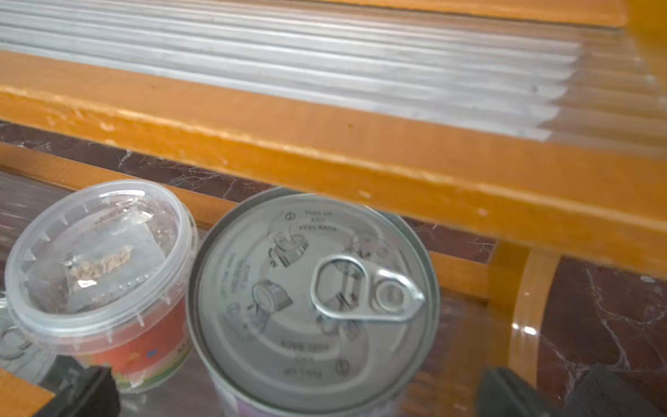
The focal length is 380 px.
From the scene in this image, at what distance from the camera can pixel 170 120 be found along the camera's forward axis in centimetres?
7.1

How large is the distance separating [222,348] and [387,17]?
0.107 metres

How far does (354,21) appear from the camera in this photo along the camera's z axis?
0.120 metres

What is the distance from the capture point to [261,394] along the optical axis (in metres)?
0.100

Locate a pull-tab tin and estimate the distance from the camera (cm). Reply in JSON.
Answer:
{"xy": [314, 293], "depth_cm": 11.6}

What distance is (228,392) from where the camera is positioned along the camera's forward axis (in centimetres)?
10.1

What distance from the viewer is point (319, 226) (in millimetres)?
133

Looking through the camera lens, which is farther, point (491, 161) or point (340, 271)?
point (340, 271)

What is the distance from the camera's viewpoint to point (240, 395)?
99 mm

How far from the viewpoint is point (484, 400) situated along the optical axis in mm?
102

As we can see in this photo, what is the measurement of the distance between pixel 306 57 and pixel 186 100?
39 mm

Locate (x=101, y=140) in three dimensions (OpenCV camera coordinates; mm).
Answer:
(-51, -14, 78)

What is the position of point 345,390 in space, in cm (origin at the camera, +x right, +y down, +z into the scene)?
(0.2, 4.2, 10.1)

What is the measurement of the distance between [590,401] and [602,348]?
0.174 ft

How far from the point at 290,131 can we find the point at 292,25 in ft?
0.208

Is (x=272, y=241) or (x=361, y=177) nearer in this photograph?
(x=361, y=177)

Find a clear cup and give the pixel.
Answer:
(103, 270)

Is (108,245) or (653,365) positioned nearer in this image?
(108,245)

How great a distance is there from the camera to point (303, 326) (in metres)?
0.111
